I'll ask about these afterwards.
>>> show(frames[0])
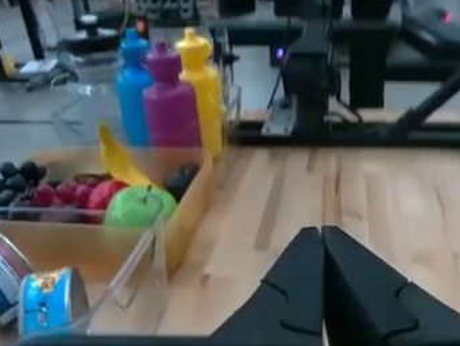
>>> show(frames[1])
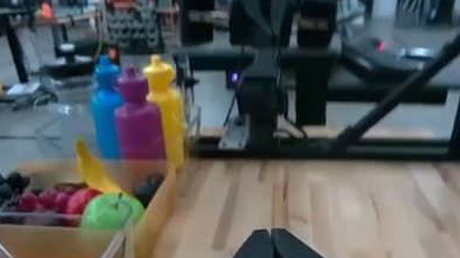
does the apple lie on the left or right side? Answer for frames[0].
left
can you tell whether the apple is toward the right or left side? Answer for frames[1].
left
